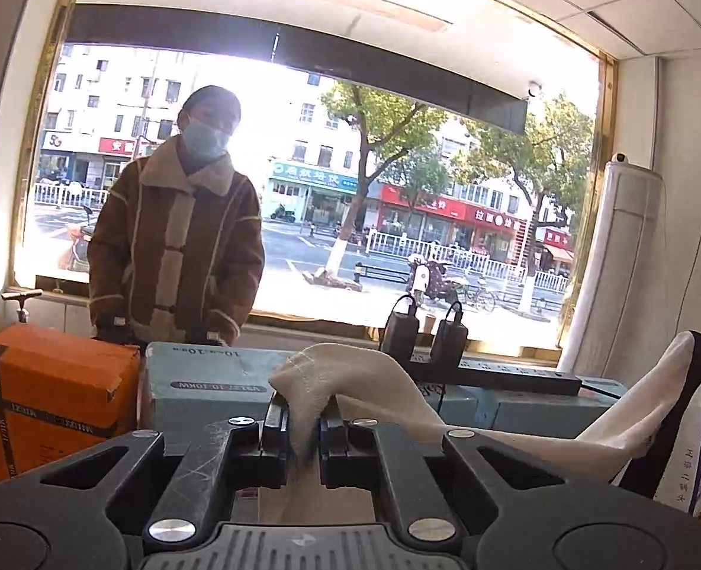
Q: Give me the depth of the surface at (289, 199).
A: 3.52 m
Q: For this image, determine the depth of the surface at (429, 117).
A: 3.67 m
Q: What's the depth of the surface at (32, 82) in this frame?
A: 1.54 m
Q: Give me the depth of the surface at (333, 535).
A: 0.06 m
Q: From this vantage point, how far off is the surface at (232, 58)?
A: 3.11 m
